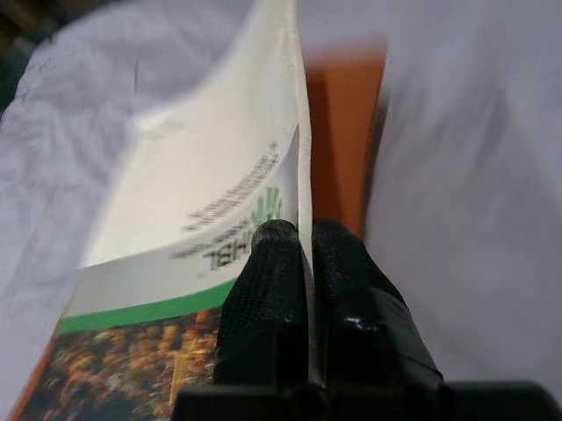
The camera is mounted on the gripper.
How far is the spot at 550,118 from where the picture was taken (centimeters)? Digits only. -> 24.0
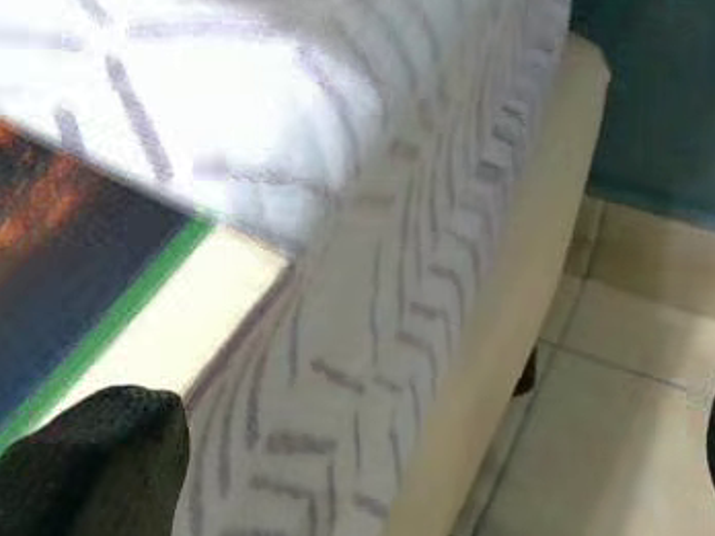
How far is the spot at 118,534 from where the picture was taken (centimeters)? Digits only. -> 7.6
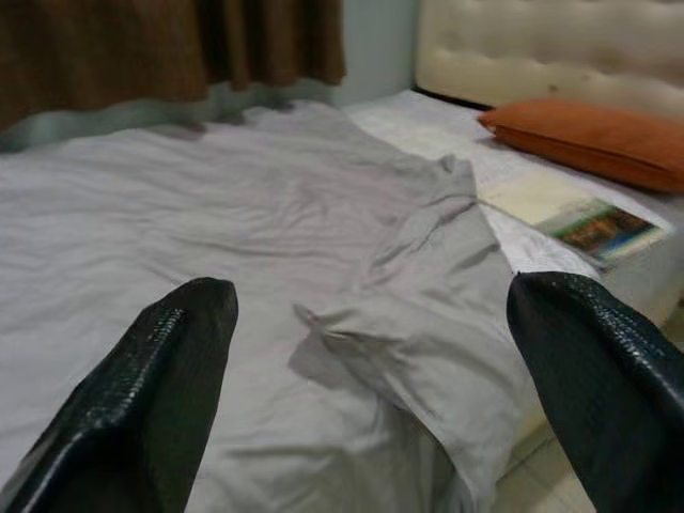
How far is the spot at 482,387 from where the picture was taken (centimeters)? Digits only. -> 45.5
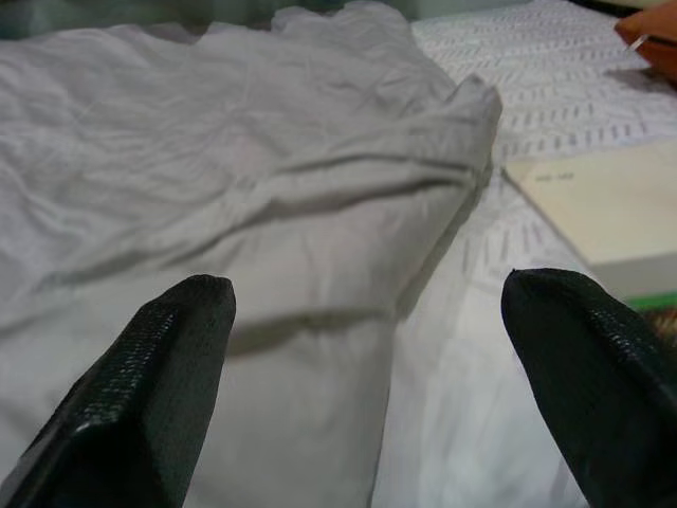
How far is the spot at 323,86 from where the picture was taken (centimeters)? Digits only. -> 57.2
